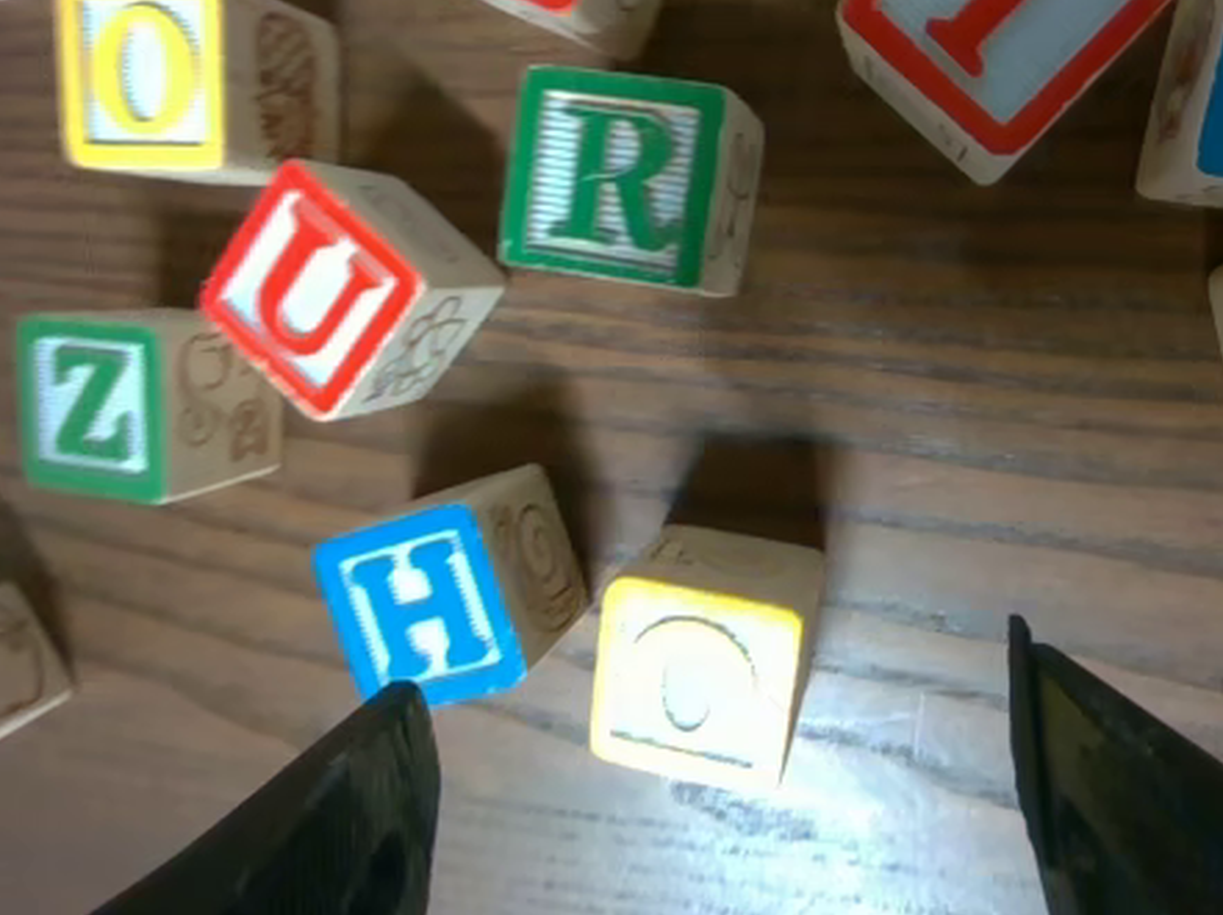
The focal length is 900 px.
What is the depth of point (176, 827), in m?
0.198
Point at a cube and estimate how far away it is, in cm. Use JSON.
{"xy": [195, 62], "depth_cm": 13.6}
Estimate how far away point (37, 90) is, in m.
0.180
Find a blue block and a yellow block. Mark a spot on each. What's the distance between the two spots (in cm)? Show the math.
Blue block: at (406, 572), depth: about 14.0 cm
Yellow block: at (140, 18), depth: about 13.7 cm
Difference across the image: about 9.5 cm
Depth difference = 14.0 - 13.7 = 0.3 cm
Straight-line distance = sqrt(difference across the image^2 + depth difference^2) = sqrt(9.5^2 + 0.3^2) = 9.5 cm
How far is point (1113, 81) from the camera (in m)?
0.135
